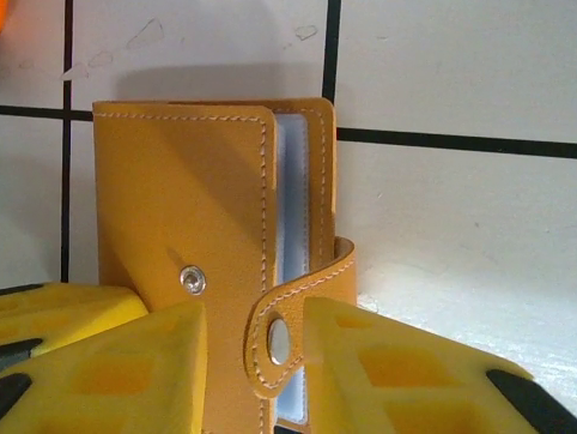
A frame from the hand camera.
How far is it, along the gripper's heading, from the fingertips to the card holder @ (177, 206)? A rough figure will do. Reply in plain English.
Depth-wise, along the approach, the card holder @ (177, 206) lies in front of the fingers by 5 cm.
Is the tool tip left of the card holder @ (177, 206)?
no
